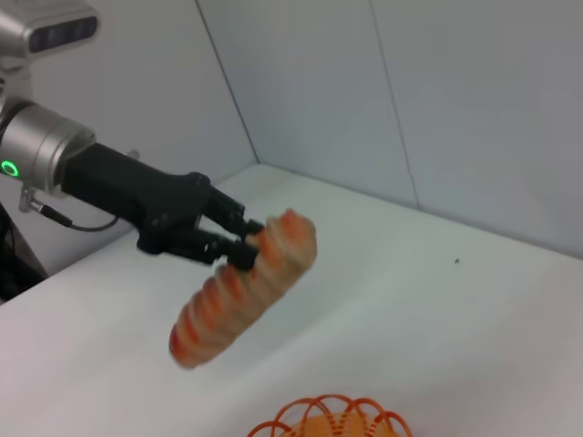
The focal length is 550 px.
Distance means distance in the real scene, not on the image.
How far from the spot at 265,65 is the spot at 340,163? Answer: 183 mm.
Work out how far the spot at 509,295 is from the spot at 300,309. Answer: 206 mm.
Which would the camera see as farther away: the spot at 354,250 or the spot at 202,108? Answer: The spot at 202,108.
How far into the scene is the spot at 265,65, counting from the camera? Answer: 805 mm.
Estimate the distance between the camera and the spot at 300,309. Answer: 578 mm.
